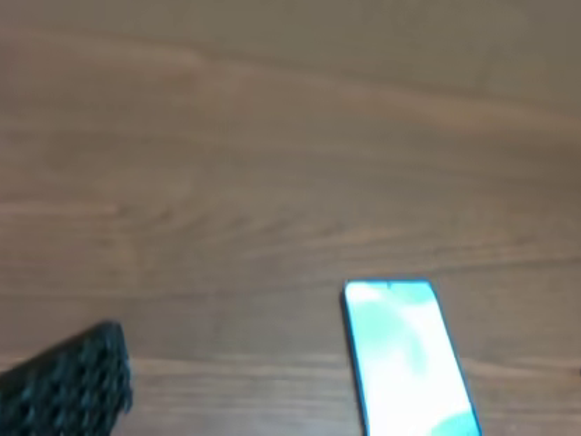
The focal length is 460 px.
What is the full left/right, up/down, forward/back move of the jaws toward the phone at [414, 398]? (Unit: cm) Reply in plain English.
The end effector reaches the phone with its fingertips after moving 4.3 centimetres right, 18.4 centimetres down and 13.4 centimetres forward.

